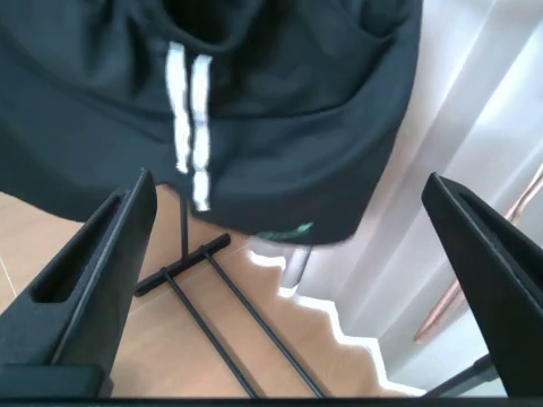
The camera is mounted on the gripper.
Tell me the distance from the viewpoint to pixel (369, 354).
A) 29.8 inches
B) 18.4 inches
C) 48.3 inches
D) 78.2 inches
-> C) 48.3 inches
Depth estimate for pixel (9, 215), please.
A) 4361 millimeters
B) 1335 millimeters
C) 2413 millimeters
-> B) 1335 millimeters
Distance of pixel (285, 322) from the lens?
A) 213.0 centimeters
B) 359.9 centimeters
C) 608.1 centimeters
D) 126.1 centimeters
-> D) 126.1 centimeters
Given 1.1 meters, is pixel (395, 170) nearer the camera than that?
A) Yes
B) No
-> A) Yes
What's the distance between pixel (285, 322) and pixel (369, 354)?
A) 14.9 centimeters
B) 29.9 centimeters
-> B) 29.9 centimeters
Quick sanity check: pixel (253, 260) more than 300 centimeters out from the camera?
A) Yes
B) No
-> B) No
